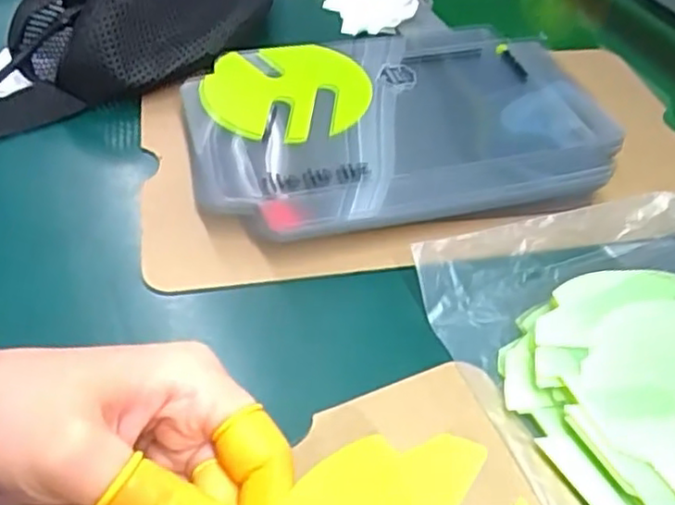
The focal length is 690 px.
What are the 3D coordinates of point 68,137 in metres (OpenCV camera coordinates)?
(-0.160, -0.069, 0.410)

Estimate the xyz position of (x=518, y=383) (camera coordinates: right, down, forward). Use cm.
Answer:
(7.7, 5.6, 29.1)

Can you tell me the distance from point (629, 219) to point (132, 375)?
0.865 feet

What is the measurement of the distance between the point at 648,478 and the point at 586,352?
55 millimetres

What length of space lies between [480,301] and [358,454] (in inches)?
5.64

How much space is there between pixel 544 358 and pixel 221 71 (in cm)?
26.2

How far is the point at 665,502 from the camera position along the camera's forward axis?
254 millimetres

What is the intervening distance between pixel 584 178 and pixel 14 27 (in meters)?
0.351

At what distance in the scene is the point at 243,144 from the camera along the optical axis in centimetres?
36.9

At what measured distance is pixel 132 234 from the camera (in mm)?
351

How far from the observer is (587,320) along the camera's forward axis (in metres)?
0.303

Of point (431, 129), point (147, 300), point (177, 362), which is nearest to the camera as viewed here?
point (177, 362)

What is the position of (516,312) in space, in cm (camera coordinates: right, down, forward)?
(8.6, 2.9, 32.9)

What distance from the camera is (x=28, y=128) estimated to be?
406mm

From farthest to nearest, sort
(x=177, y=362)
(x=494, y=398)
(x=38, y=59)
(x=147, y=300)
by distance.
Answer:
(x=38, y=59), (x=147, y=300), (x=494, y=398), (x=177, y=362)

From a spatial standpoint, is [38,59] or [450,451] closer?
[450,451]

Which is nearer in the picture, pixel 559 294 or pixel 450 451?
pixel 450 451

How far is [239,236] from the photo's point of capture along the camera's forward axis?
1.132 feet

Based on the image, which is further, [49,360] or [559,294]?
[559,294]

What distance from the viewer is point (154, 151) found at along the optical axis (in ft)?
1.301

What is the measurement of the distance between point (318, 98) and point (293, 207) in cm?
9.4

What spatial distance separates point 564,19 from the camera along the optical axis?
103.3 cm

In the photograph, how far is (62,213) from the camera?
0.366 m
